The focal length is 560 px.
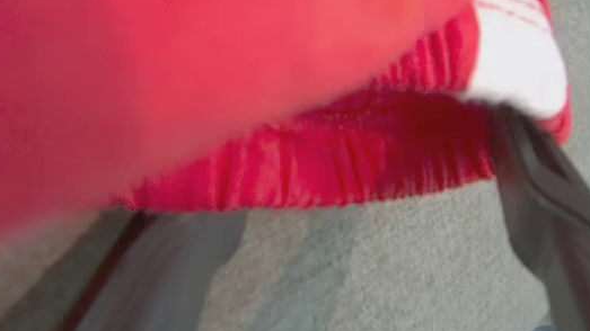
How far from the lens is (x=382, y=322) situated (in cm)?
14.3

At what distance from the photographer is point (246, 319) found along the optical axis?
0.368ft

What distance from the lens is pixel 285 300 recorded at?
0.391 ft

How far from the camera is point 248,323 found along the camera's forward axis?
0.370 ft

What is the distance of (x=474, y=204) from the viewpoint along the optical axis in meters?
0.168

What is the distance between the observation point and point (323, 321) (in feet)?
0.418
